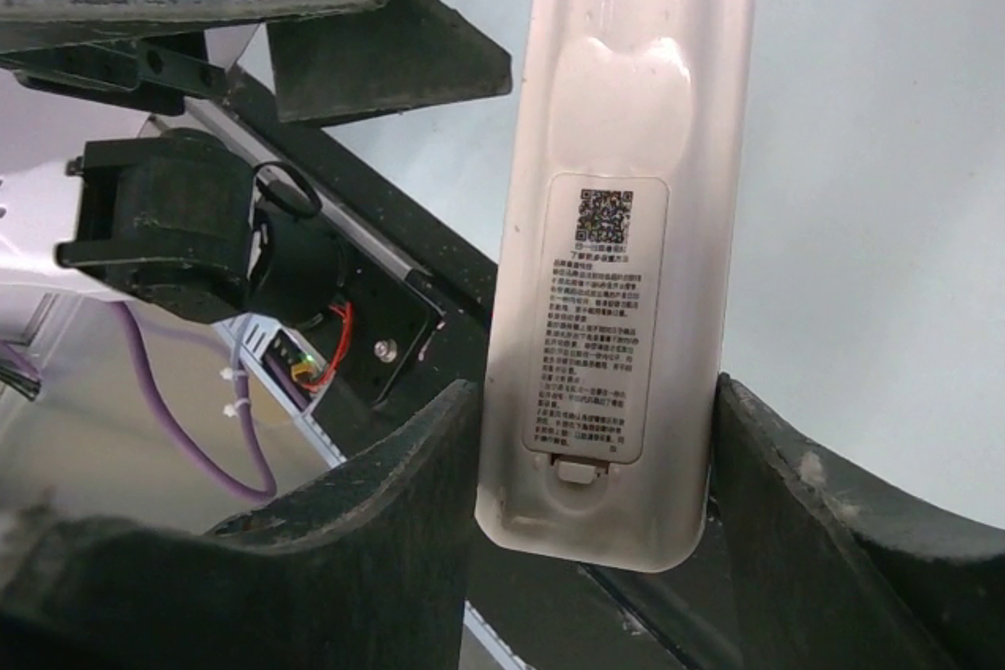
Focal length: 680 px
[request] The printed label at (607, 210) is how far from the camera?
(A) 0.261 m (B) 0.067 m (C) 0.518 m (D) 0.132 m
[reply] D
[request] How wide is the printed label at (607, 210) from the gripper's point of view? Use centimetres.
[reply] 2.1 cm
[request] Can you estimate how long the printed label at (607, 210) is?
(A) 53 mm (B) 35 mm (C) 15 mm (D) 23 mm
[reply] A
